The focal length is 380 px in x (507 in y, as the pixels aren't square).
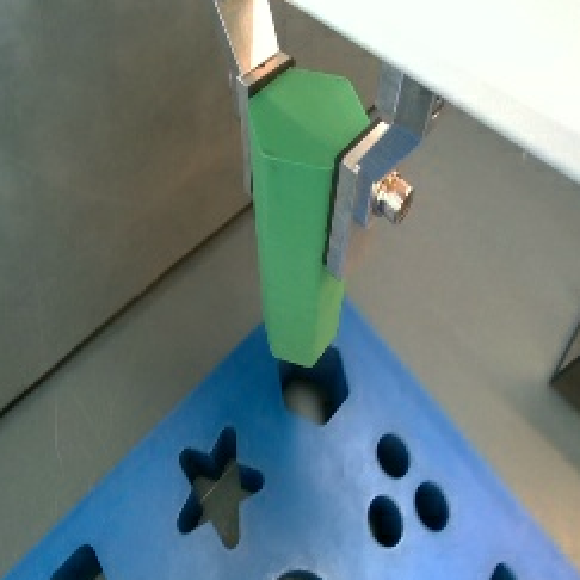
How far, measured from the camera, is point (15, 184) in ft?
0.775

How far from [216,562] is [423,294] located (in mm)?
228

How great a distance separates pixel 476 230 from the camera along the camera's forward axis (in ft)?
1.182

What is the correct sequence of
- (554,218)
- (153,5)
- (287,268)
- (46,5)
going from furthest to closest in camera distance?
(554,218) > (153,5) > (46,5) > (287,268)

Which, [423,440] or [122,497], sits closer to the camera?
[122,497]

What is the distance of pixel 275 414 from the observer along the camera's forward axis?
8.56 inches

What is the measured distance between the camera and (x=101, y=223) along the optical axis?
0.272m

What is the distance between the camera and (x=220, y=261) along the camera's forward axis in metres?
0.323

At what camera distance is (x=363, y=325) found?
247 mm

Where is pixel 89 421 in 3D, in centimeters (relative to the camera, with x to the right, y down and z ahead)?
(-14.1, 6.9, 25.7)

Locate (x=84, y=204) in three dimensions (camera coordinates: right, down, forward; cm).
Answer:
(-14.8, -4.7, 26.4)

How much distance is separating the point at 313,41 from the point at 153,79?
0.157 m

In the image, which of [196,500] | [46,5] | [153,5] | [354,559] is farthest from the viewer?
[153,5]

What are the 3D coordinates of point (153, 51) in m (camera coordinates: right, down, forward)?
(-0.102, -0.135, 0.276)

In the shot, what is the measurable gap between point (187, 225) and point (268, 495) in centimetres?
18.5

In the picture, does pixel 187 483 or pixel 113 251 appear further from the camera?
pixel 113 251

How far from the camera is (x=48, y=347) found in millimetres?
261

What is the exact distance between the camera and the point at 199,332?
0.292 metres

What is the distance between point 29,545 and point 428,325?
302mm

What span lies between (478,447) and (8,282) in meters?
0.336

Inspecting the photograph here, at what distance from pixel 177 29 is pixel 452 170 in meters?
0.285

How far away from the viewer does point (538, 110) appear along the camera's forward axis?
0.212 feet

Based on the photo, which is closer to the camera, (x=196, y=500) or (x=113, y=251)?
(x=196, y=500)
